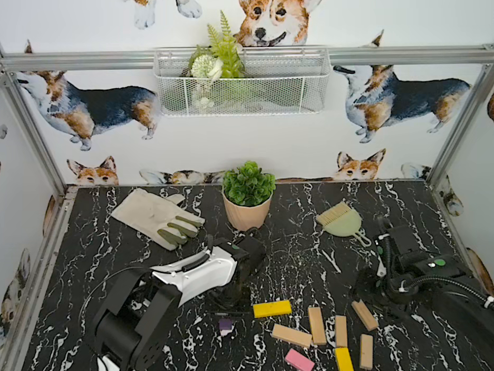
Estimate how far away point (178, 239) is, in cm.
109.6
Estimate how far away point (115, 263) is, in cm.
106.3
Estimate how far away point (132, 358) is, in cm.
52.5
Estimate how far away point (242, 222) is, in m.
1.077
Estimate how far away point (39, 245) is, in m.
1.160
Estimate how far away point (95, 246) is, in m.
1.098
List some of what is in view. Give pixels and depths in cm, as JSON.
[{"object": "tilted wooden block", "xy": [303, 338], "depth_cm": 91.3}, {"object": "small wooden block", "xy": [340, 322], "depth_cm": 93.5}, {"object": "short yellow block", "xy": [267, 309], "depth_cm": 95.7}, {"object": "pink block", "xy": [297, 361], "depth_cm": 87.6}, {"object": "small brush with dustpan", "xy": [341, 220], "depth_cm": 114.2}, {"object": "lower right wooden block", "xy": [367, 341], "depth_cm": 90.8}]
